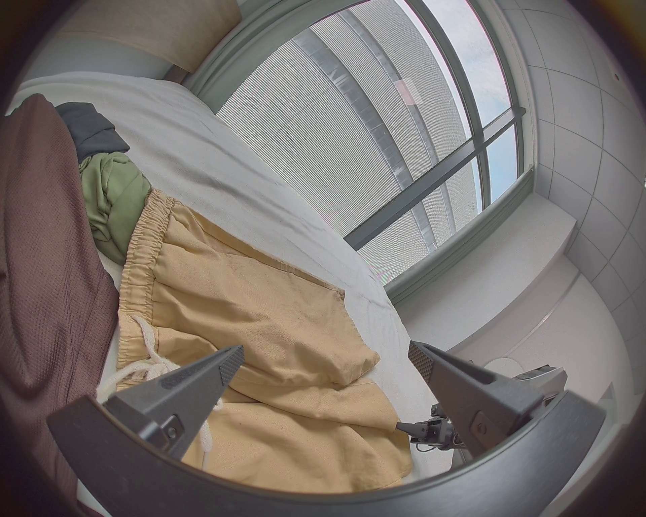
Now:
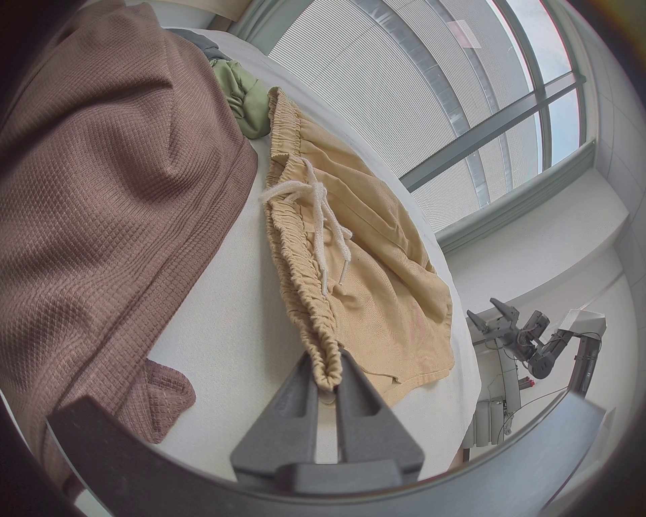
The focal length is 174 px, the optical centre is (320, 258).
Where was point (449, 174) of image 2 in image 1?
[395, 227]
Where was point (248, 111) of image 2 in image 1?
[112, 232]
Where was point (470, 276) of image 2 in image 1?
[426, 319]
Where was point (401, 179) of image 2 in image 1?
[348, 236]
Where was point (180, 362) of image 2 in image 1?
out of view
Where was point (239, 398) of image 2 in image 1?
out of view
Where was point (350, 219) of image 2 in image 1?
hidden
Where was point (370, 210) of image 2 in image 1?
[247, 370]
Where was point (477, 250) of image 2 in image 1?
[430, 293]
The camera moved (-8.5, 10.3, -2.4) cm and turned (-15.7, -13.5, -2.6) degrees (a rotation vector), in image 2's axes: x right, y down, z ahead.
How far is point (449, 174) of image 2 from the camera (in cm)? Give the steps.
Match in image 1: (395, 227)
Lens distortion: too large to triangulate
Depth: about 113.7 cm
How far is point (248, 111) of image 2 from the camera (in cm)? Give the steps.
Match in image 1: (112, 232)
Lens distortion: too large to triangulate
Depth: about 15.2 cm
